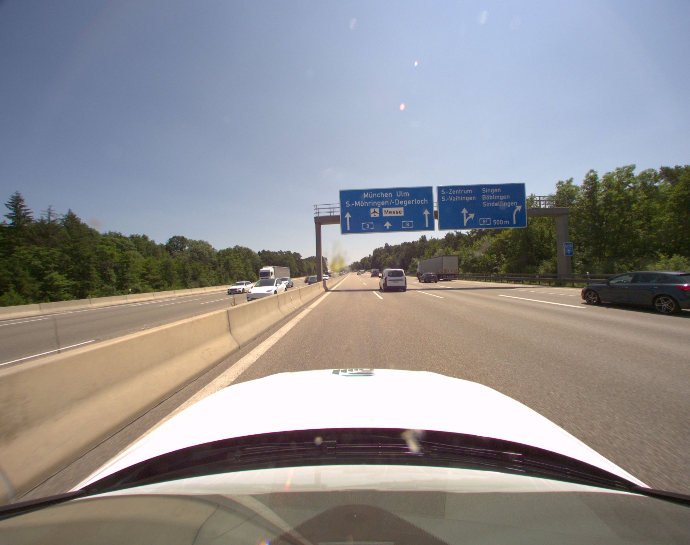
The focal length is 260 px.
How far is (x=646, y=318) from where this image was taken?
764 centimetres

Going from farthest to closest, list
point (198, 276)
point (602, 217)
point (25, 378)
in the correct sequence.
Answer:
point (198, 276) → point (602, 217) → point (25, 378)

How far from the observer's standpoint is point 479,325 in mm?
7125

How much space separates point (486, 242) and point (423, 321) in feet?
165

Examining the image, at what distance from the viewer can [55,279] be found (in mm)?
43117

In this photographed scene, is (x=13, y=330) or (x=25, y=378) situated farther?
(x=13, y=330)

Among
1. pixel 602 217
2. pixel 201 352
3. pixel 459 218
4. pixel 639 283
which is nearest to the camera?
pixel 201 352

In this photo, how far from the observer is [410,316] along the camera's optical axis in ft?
28.5

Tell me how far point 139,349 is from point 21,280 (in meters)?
58.6

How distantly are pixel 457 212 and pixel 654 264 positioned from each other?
1622 cm

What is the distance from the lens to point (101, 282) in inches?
2019

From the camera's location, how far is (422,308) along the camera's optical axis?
10.6 metres

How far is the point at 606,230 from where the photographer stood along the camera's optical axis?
28422 millimetres

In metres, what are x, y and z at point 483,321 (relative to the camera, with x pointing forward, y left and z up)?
(7.56, -3.90, -1.45)

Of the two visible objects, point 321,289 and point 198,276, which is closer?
point 321,289

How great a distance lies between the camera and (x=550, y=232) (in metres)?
38.3

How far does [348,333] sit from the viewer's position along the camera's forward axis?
638 centimetres

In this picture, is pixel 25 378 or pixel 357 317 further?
pixel 357 317

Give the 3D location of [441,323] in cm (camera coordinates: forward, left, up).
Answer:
(751, -267, -151)

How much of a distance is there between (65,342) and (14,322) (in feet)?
41.6

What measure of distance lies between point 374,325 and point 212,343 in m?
4.26

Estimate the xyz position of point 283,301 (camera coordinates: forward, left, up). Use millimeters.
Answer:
(9403, 2404, -1116)

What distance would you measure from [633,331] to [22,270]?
215 feet
